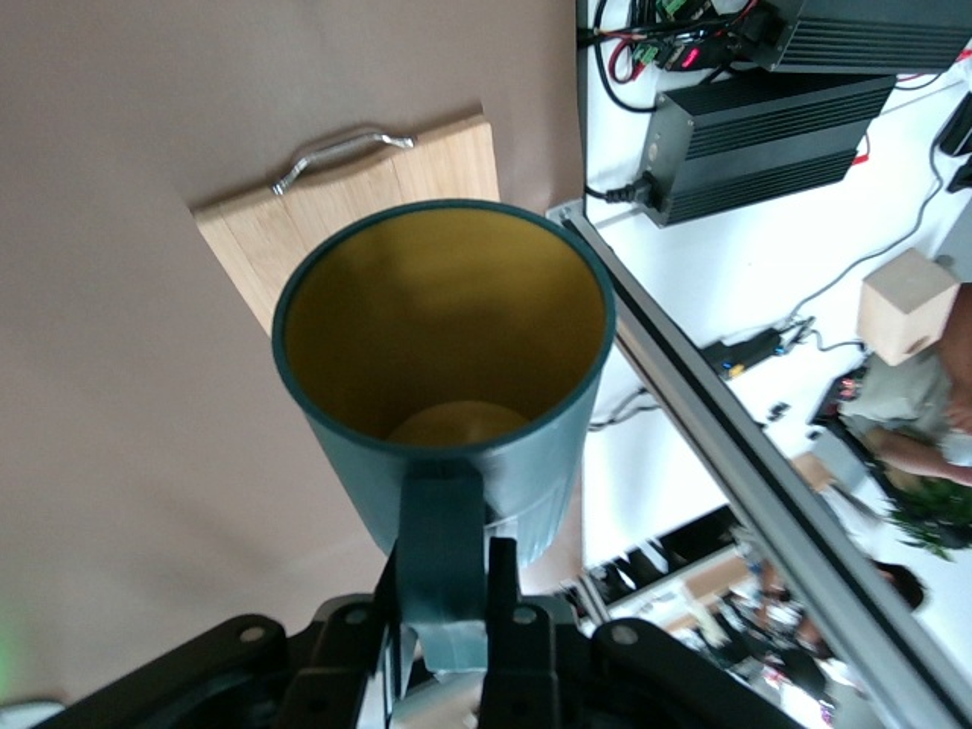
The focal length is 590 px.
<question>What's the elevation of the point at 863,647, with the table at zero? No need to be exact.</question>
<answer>About 44 centimeters.</answer>
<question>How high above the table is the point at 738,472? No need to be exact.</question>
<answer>About 31 centimeters.</answer>
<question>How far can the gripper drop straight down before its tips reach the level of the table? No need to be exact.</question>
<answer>About 38 centimeters.</answer>
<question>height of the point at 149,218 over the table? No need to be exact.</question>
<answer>About 0 centimeters.</answer>
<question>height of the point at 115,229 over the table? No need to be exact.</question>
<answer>About 0 centimeters.</answer>
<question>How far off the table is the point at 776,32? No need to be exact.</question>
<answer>About 4 centimeters.</answer>
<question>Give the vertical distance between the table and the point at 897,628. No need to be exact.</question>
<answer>About 44 centimeters.</answer>
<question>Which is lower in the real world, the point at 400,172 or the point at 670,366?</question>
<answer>The point at 400,172.</answer>
